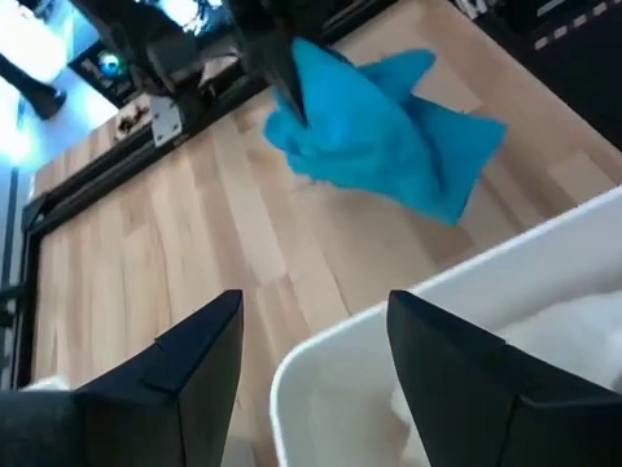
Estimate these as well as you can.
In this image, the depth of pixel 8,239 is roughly 221.1 centimetres.
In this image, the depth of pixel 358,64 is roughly 54.7 centimetres.
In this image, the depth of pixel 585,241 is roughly 16.9 centimetres.
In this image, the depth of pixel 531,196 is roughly 38.2 centimetres.
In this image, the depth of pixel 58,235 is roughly 66.3 centimetres.
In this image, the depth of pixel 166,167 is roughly 62.2 centimetres.
